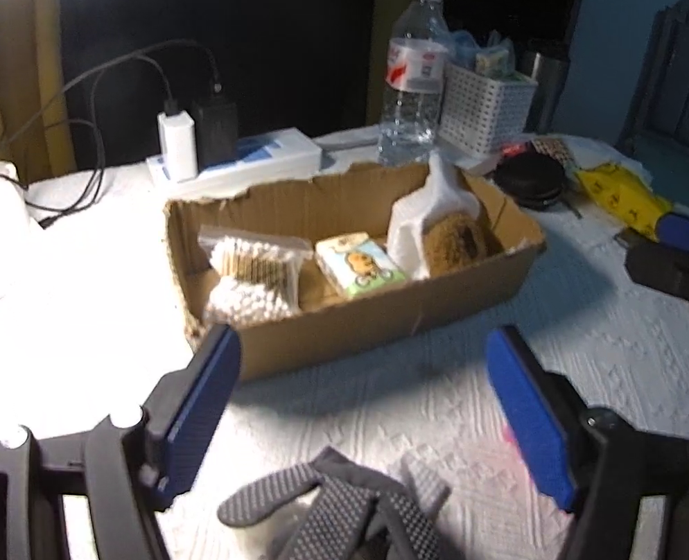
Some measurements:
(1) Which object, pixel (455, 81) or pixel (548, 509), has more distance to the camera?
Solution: pixel (455, 81)
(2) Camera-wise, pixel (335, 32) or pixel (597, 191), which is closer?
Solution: pixel (597, 191)
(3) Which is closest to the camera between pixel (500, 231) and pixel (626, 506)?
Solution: pixel (626, 506)
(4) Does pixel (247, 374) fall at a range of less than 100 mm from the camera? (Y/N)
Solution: N
